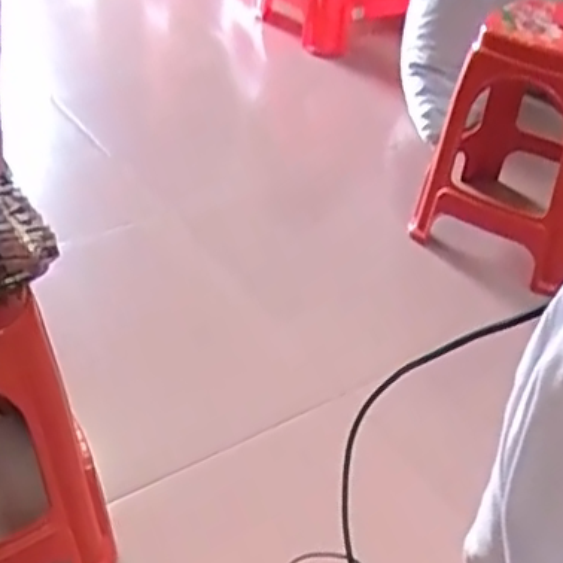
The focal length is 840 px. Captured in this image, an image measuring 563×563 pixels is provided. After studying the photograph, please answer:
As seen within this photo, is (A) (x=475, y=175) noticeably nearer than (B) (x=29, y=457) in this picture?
No

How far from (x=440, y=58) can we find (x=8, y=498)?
142.7 centimetres

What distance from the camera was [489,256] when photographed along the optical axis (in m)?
1.652

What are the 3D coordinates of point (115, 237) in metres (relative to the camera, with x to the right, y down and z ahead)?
(-0.336, -0.089, 1.709)

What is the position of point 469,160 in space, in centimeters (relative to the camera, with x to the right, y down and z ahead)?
(42.3, -27.3, 187.2)

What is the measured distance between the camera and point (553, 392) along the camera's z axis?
0.937ft

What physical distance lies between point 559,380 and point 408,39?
1.910 meters

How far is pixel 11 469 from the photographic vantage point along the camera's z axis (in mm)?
1219

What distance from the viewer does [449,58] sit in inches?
80.40

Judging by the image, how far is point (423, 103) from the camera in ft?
6.853

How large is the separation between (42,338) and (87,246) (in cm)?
79.3

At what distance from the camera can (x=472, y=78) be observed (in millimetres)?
1535

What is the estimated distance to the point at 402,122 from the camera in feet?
7.731

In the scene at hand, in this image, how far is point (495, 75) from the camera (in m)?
1.530

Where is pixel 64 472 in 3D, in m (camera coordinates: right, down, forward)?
(-0.250, 0.221, 0.975)

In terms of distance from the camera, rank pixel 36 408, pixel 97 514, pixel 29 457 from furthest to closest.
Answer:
pixel 29 457, pixel 97 514, pixel 36 408

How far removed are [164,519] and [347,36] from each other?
1850 millimetres

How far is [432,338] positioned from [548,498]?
1982 mm

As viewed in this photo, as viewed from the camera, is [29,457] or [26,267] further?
[29,457]

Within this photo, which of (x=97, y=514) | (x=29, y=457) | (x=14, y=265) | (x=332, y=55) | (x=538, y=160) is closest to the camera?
(x=14, y=265)

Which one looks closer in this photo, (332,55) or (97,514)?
(97,514)

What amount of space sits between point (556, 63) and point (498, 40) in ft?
0.378

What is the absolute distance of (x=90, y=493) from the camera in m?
1.023
